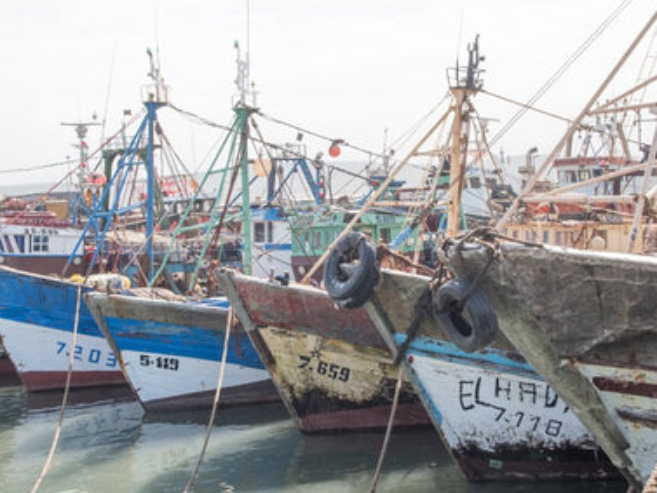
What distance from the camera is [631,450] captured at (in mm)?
6336

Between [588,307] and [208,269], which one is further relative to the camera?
[208,269]

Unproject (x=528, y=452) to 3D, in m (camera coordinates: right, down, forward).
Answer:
(2.31, 2.37, 9.93)

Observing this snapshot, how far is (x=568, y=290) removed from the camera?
6.15m

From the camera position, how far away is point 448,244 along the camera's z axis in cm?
655

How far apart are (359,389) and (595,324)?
639 centimetres

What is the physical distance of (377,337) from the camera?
1133cm

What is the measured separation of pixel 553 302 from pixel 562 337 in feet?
0.88

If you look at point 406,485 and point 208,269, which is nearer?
point 406,485

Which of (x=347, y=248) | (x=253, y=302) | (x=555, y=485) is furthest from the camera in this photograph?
(x=253, y=302)

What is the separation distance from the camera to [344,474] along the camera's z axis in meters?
11.0

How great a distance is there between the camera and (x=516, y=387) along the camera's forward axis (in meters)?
9.55

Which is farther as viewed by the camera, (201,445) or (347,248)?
(201,445)

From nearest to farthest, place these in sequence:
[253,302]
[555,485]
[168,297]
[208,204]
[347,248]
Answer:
[347,248]
[555,485]
[253,302]
[168,297]
[208,204]

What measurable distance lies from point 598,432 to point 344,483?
191 inches

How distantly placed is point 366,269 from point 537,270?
2162mm

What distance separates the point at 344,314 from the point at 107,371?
7.39 m

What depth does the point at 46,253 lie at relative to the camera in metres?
22.1

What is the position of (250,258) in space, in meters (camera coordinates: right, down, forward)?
(-1.33, 0.21, 14.43)

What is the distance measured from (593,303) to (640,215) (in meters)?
2.71

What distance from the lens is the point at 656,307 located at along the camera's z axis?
588 cm

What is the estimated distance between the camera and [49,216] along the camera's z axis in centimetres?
2305

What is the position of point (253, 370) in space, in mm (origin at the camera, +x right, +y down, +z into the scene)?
(-1262, 2081, 14405)
